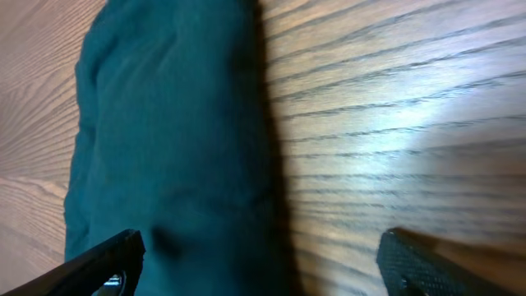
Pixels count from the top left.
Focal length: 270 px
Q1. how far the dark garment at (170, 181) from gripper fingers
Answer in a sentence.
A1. I estimate 5.3 centimetres.

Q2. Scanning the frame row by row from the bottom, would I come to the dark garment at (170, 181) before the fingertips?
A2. No.

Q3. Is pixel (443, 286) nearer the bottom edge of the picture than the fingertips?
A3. Yes.

